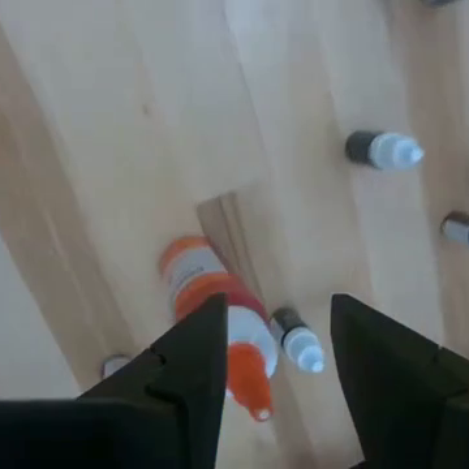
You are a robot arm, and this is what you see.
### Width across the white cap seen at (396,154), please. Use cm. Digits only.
1.7

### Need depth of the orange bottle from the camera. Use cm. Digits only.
17.4

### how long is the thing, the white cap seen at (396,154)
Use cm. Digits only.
2.5

